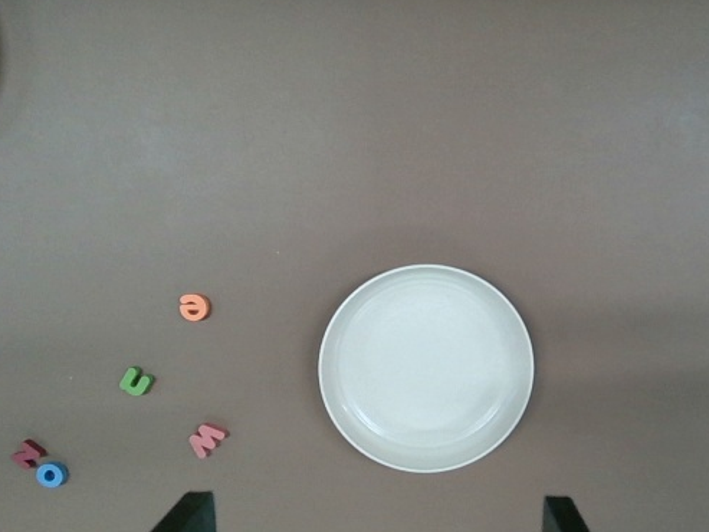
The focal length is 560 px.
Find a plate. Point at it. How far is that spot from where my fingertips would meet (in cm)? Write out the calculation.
Where the fingertips would meet: at (384, 508), depth: about 16.4 cm
Plate: at (424, 361), depth: about 53.0 cm
Forward = object depth - fingertip depth = 53.0 - 16.4 = 36.6 cm
Right of the fingertips: about 1.5 cm
Down from the fingertips: about -0.7 cm
Straight-line distance = sqrt(forward^2 + right^2 + down^2) = sqrt(36.6^2 + 1.5^2 + (-0.7)^2) = 36.6 cm
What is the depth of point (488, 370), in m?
0.531
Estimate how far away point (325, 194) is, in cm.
51.0
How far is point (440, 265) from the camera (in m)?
0.522
